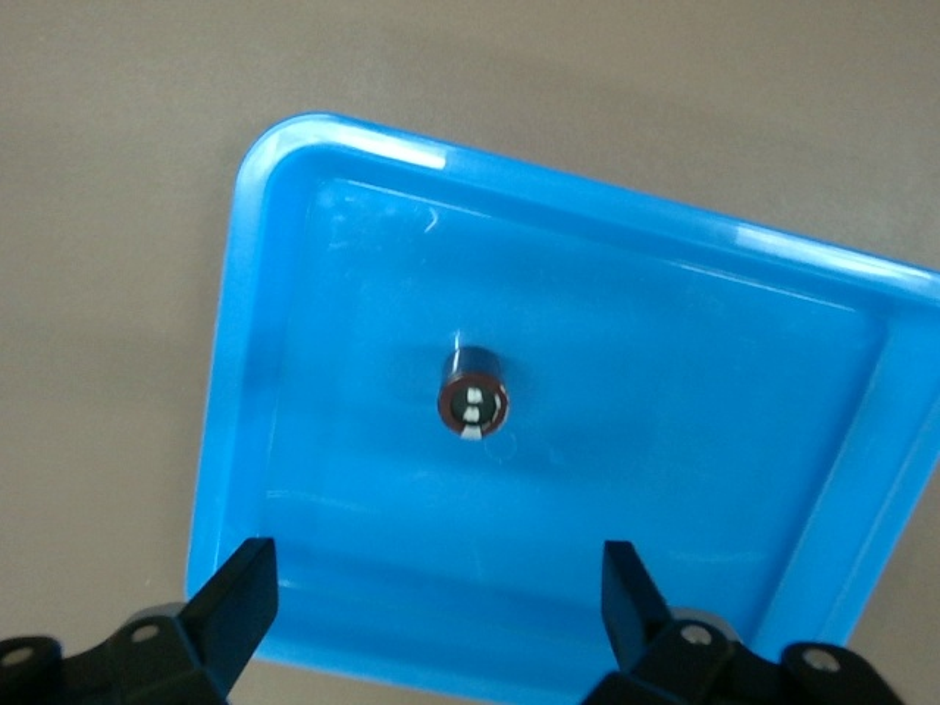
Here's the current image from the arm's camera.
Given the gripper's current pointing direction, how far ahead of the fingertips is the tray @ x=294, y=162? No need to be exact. Around 8 centimetres.
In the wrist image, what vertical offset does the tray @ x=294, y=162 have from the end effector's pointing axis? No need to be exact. Up: 14 centimetres.
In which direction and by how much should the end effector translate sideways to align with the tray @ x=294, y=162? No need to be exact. Left: 6 centimetres.
